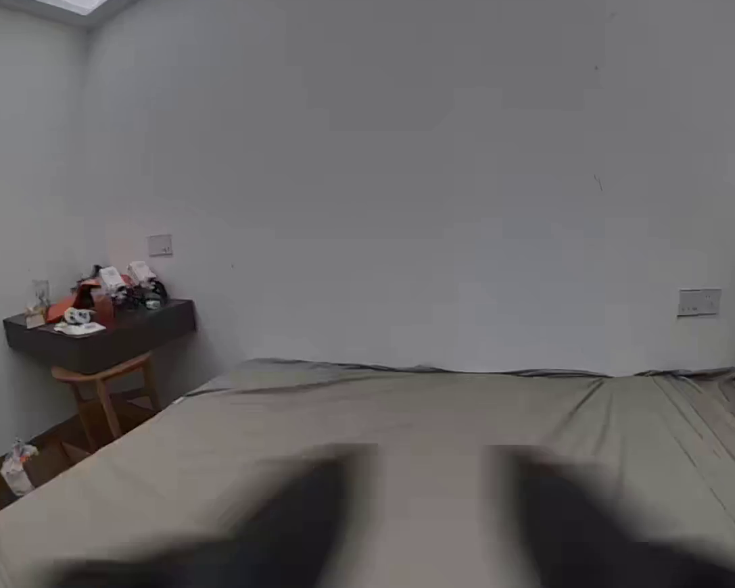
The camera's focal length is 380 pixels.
the spot at pixel (117, 114) camera depth (cm): 163.2
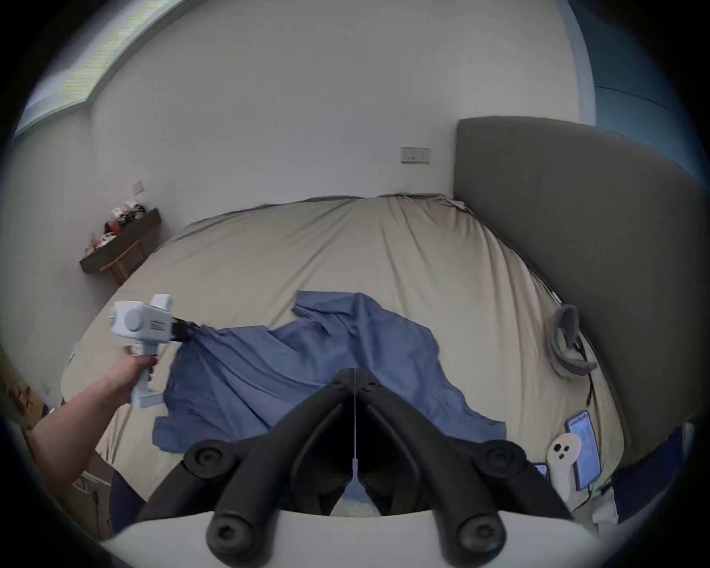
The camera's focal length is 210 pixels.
the spot at pixel (454, 321) camera depth (cm): 43.6
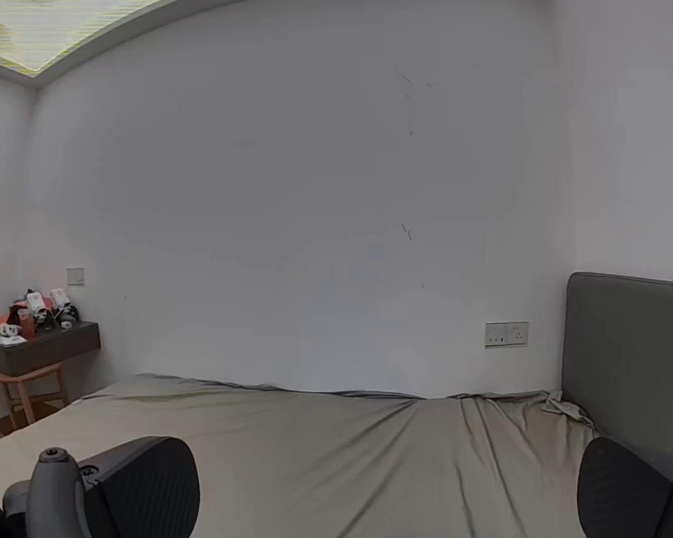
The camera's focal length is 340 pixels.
the spot at pixel (283, 262) camera depth (cm): 137.0
